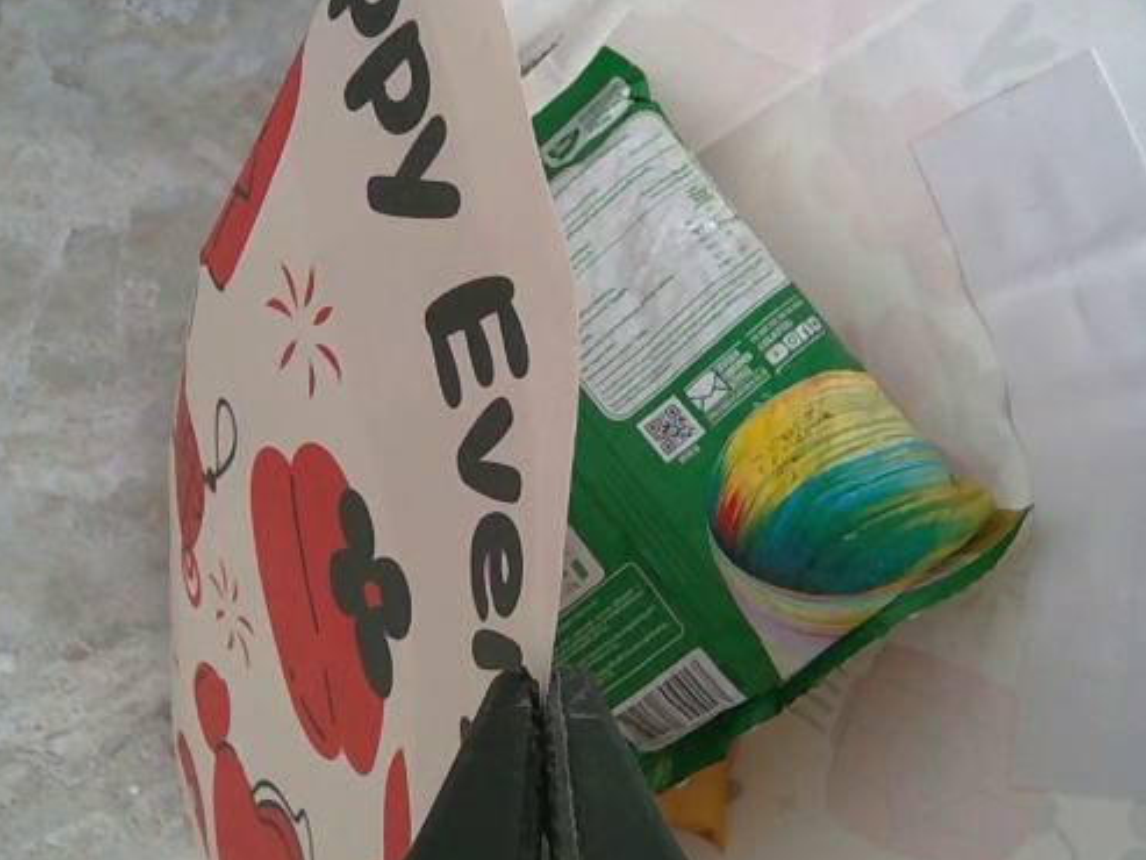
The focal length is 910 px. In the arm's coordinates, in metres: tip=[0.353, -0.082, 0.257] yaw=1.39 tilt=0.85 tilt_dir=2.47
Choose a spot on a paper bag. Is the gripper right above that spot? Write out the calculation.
Paper bag: pixel (824, 3)
Going straight down, the gripper lands at: (438, 700)
Offset right in the picture ≈ 0.081 m
Offset up in the picture ≈ 0.132 m
Picture right, in the arm's axes = (cos(yaw), sin(yaw)) = (cos(1.39), sin(1.39)) = (0.180, 0.984)
Picture up, in the arm's axes = (-sin(yaw), cos(yaw)) = (-0.984, 0.180)
Move = offset right × picture right + offset up × picture up = 0.081 × (0.180, 0.984) + 0.132 × (-0.984, 0.180) = (-0.115, 0.103) m
Goal = tip + move = (0.353, -0.082) + (-0.115, 0.103) = (0.238, 0.021) m
Length of the move = √((-0.115)² + 0.103²) = 0.154 m
Lined up (within 0.02 m)? 0.154 ≥ 0.02, so no
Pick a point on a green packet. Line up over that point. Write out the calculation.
Green packet: pixel (768, 517)
Going straight down, the gripper lands at: (438, 700)
Offset right in the picture ≈ 0.097 m
Offset up in the picture ≈ 0.033 m
Picture right, in the arm's axes = (cos(yaw), sin(yaw)) = (cos(1.39), sin(1.39)) = (0.180, 0.984)
Picture up, in the arm's axes = (-sin(yaw), cos(yaw)) = (-0.984, 0.180)
Move = offset right × picture right + offset up × picture up = 0.097 × (0.180, 0.984) + 0.033 × (-0.984, 0.180) = (-0.015, 0.101) m
Goal = tip + move = (0.353, -0.082) + (-0.015, 0.101) = (0.338, 0.019) m
Length of the move = √((-0.015)² + 0.101²) = 0.102 m
Lined up already (within 0.02 m)? 0.102 ≥ 0.02, so no
